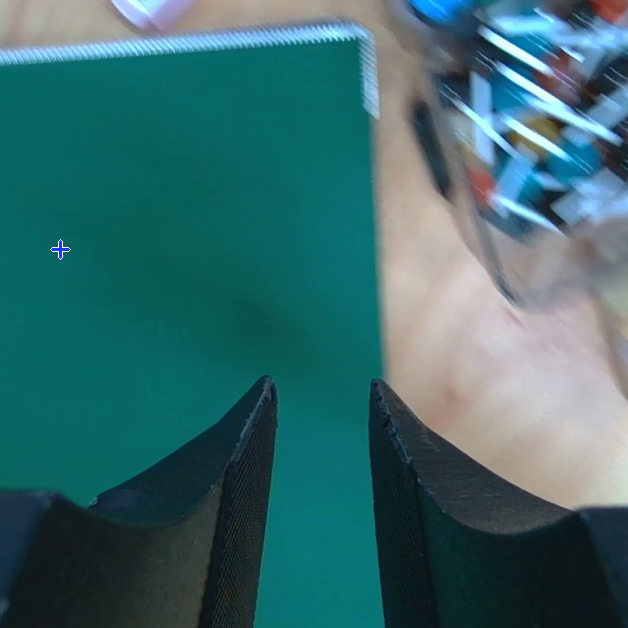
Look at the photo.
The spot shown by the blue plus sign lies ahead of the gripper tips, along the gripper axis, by seven centimetres.
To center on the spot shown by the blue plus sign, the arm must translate left.
